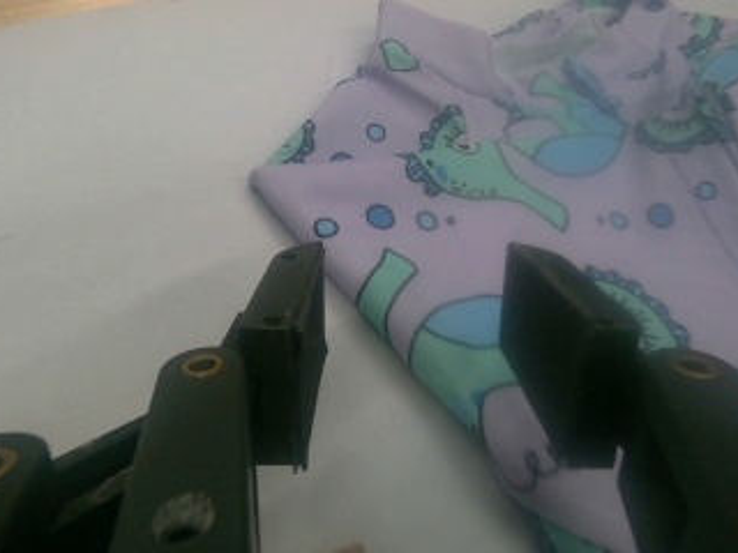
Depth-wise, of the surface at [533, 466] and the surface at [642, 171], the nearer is the surface at [533, 466].
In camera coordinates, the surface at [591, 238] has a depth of 154 mm.
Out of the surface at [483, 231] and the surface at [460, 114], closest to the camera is the surface at [483, 231].
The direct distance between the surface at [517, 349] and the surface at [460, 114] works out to 99 mm.
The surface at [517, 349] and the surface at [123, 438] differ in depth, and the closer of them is the surface at [123, 438].
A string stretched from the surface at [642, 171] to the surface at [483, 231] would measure 68 mm.
